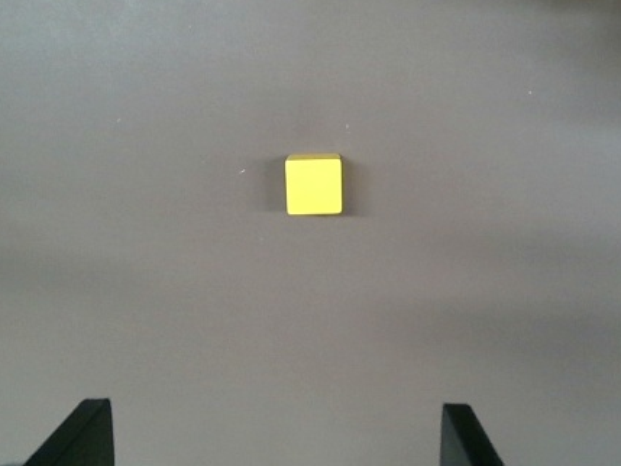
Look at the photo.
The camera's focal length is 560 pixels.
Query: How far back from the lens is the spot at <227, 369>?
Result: 0.608 m
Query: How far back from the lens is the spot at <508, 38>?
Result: 0.509 m
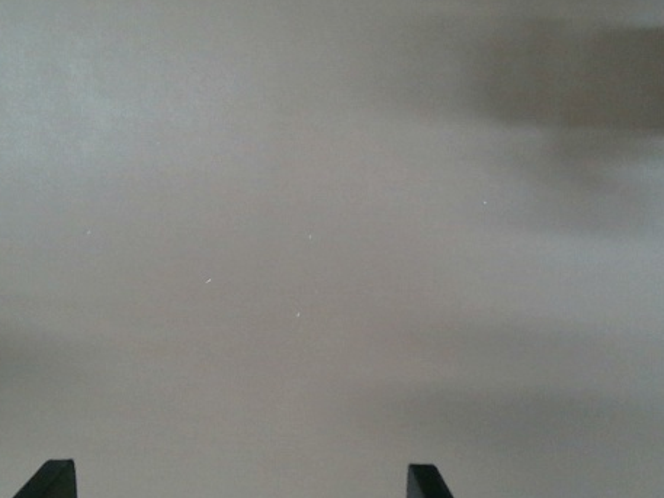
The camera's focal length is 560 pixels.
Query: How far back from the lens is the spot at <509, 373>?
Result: 0.591 m
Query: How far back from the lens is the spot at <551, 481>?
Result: 0.606 m
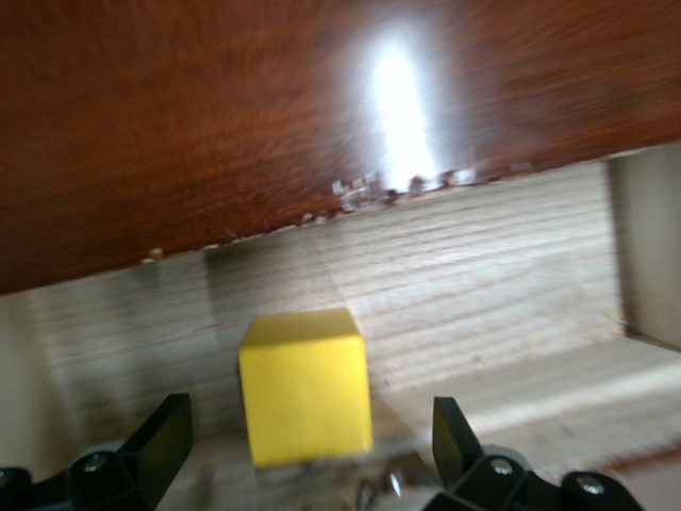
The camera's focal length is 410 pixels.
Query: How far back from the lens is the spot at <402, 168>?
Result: 0.120 m
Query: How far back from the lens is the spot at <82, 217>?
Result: 0.113 m
